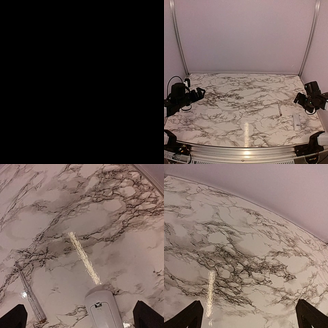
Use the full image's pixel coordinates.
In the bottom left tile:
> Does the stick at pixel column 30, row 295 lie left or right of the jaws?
left
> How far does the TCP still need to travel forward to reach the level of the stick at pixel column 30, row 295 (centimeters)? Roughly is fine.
10 centimeters
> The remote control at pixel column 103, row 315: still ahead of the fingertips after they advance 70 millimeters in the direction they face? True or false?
false
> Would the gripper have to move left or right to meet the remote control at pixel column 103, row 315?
right
